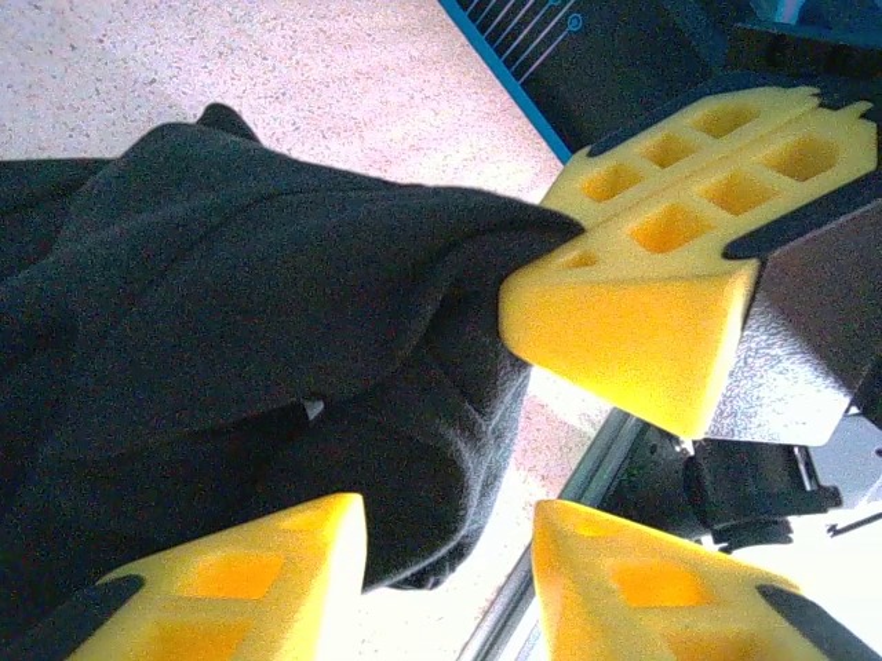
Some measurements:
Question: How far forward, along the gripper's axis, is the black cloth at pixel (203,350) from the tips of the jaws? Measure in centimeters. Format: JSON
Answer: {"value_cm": 2}

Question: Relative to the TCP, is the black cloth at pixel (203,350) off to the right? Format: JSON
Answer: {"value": false}

